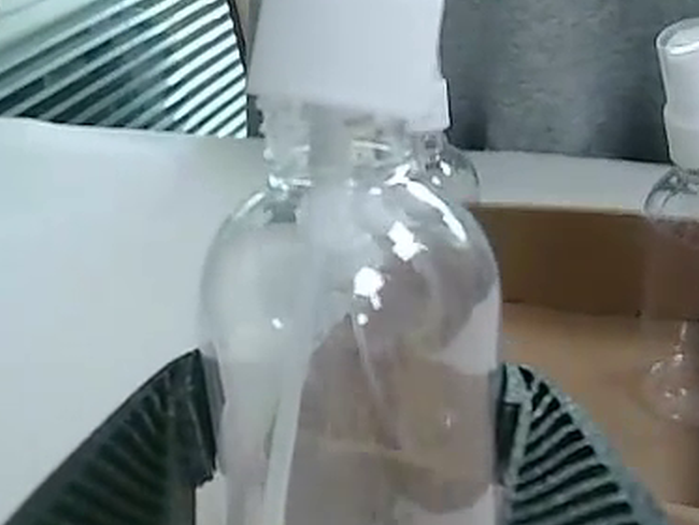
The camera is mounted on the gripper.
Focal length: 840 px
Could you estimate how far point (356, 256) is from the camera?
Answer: Maybe 4 in.
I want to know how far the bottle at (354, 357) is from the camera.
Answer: Roughly 4 in from the viewpoint.
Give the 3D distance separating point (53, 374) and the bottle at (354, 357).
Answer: Approximately 13 in.
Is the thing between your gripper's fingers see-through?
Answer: Yes, it's transparent.
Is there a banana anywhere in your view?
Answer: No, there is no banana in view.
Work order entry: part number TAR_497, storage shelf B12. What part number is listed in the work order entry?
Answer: TAR_497
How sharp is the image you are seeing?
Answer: The image is somewhat soft and grainy, with bright glare spots on the clear plastic.
